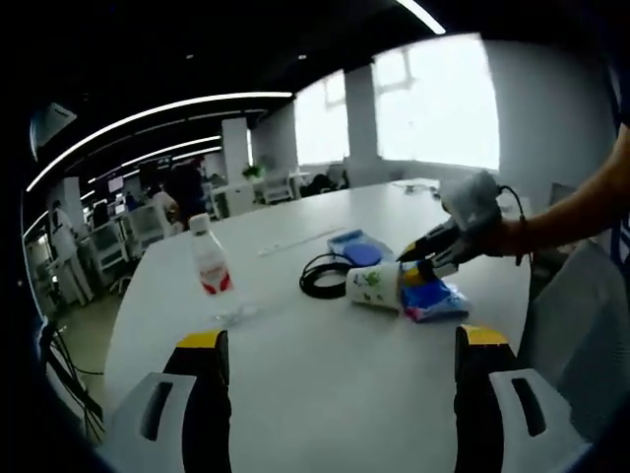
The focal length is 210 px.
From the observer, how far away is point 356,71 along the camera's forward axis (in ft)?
8.13

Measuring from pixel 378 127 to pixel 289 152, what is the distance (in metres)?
2.71

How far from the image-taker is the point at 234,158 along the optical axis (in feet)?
15.84

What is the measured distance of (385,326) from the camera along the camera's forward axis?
277mm

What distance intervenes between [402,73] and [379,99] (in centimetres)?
54.5

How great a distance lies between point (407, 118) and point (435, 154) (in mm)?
618

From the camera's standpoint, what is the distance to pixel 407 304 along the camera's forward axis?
308 mm

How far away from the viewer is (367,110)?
267.2 centimetres

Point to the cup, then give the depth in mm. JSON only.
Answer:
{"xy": [373, 287], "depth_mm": 296}

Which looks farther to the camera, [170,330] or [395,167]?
[395,167]

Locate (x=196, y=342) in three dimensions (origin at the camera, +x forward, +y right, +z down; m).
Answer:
(0.077, -0.069, 0.049)

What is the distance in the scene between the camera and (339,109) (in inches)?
123.19

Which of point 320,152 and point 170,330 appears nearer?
point 170,330

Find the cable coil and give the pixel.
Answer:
(325, 276)

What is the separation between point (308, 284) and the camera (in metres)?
0.38

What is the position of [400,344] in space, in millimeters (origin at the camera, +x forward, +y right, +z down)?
(243, 84, 134)

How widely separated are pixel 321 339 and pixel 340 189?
2.60 m

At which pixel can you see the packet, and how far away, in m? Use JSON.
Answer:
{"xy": [430, 300], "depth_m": 0.295}

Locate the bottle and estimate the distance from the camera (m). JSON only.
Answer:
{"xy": [211, 268], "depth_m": 0.254}

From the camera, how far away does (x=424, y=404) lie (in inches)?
6.12

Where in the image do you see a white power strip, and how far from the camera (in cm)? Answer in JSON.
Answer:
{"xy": [271, 250], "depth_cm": 55.9}

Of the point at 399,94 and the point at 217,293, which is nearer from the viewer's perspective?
the point at 217,293
